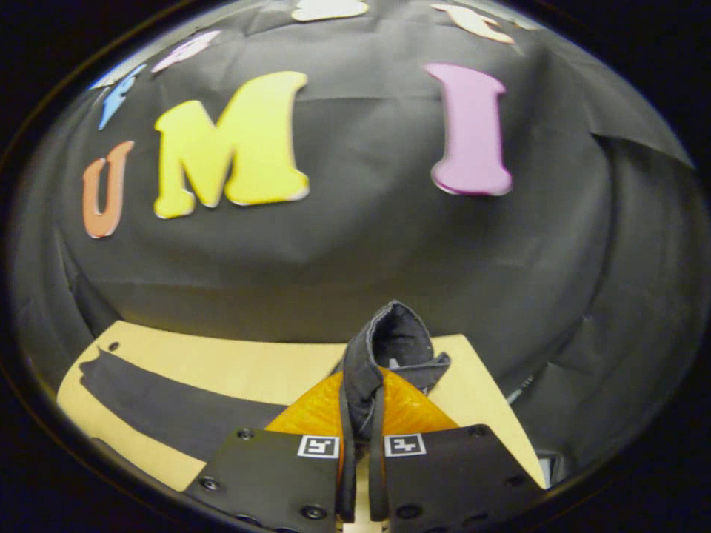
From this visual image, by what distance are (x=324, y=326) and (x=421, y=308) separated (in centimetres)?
21.2

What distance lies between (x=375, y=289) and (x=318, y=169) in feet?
0.90

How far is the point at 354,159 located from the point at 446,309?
38.1cm

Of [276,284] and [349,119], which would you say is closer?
[349,119]

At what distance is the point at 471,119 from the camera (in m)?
0.32

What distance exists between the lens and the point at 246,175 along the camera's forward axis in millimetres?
376

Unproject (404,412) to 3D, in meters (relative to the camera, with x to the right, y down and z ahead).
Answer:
(0.021, 0.071, 0.082)

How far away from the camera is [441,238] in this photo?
0.41 metres

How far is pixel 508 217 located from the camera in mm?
390

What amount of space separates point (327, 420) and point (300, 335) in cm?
45.3

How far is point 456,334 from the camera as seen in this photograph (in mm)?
490

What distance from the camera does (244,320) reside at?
1.618 feet

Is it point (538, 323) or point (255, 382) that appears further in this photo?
point (538, 323)

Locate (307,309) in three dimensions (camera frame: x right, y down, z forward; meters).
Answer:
(-0.099, 0.102, 0.478)

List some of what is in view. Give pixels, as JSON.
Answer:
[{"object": "jeans", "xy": [387, 348]}, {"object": "legs", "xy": [179, 407]}]

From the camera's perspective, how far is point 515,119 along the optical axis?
0.31 meters

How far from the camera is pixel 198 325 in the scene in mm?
506
